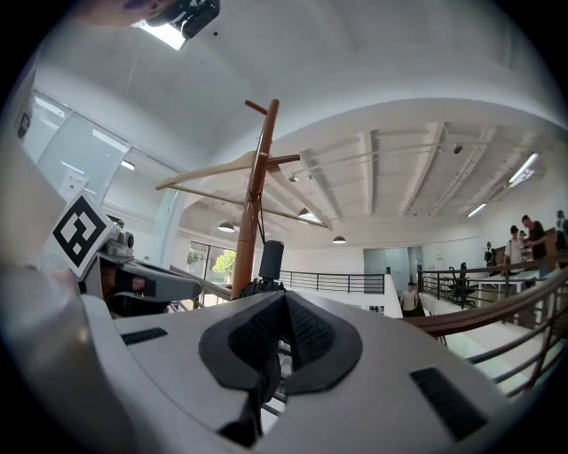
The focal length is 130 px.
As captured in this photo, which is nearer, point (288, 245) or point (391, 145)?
point (391, 145)

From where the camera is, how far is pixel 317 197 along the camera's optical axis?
4.38 m

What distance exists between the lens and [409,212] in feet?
14.05

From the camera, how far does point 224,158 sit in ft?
5.17

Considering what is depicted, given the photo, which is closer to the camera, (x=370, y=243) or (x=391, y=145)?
(x=391, y=145)

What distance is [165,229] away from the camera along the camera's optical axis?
1482 mm

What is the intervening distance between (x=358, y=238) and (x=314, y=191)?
318.5cm

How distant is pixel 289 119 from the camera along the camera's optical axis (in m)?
1.04

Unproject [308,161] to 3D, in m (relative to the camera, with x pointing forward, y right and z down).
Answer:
(3.072, 0.553, -1.559)

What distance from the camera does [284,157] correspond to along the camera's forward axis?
0.32 m

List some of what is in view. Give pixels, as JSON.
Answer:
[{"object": "umbrella", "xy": [271, 258]}]

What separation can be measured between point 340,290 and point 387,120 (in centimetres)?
631.4

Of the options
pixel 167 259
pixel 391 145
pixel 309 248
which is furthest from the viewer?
pixel 309 248

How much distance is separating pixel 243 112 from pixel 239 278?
263.4 cm

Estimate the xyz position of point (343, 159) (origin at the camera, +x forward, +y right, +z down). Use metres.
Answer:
(2.723, 1.318, -1.507)

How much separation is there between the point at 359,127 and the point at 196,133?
8.587 ft

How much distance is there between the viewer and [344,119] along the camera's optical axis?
75.5 centimetres

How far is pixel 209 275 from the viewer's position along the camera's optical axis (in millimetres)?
5231
